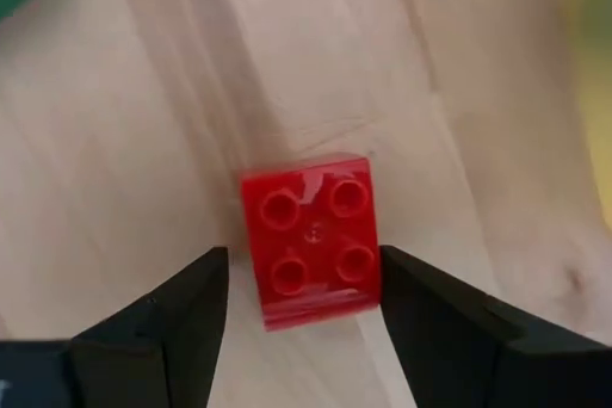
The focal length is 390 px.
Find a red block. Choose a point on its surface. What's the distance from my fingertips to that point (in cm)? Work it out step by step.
Where the fingertips would meet: at (300, 261), depth ≈ 10.9 cm
Red block: at (313, 241), depth ≈ 9.5 cm
Ahead = object depth − fingertip depth = 9.5 − 10.9 = -1.4 cm
Right of the fingertips ≈ 0.2 cm
Down from the fingertips ≈ -0.7 cm
Straight-line distance = √(ahead² + right² + down²) = √((-1.4)² + 0.2² + (-0.7)²) = 1.6 cm
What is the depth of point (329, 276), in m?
0.097
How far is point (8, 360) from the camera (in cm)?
3.5
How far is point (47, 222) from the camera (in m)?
0.105
